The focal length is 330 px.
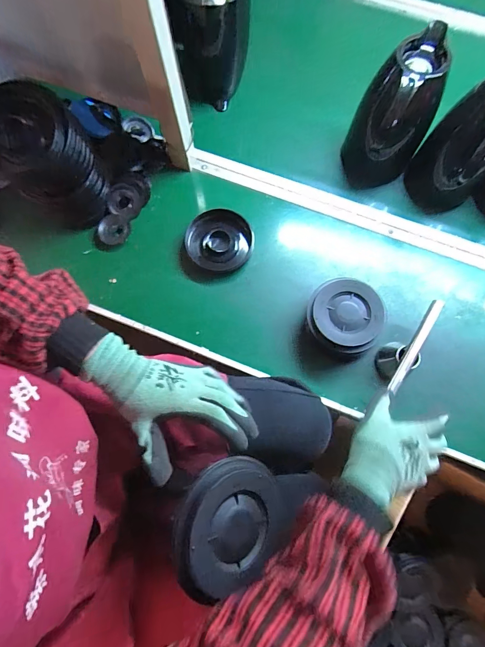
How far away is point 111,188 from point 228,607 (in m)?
0.621

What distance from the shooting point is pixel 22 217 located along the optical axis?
0.581m

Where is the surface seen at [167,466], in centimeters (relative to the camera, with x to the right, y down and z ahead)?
(-7.8, 14.8, 34.2)

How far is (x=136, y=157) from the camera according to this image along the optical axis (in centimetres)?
62.2

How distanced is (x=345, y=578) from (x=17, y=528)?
9.63 inches

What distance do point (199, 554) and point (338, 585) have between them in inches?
4.55

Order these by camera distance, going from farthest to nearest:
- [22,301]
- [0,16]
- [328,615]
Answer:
1. [0,16]
2. [22,301]
3. [328,615]

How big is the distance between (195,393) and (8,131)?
444mm

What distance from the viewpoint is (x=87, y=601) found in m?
0.372

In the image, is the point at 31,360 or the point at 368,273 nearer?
the point at 31,360

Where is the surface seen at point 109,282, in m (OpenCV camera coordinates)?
(-0.241, -0.074, 0.598)

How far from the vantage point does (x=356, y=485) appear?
1.009 feet

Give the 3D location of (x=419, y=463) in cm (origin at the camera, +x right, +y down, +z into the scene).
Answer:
(19.2, 15.2, 35.9)

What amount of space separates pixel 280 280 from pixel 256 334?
109 mm

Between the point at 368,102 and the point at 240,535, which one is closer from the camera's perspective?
the point at 240,535

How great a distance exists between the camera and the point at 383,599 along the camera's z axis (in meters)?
0.276

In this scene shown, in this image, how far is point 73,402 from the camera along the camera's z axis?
1.129ft

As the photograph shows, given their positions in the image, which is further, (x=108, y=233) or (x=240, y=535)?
(x=108, y=233)

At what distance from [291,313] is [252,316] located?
0.070 metres

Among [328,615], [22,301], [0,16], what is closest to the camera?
[328,615]

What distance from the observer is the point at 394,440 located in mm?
342

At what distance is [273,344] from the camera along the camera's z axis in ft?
1.873

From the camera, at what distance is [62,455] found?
329mm
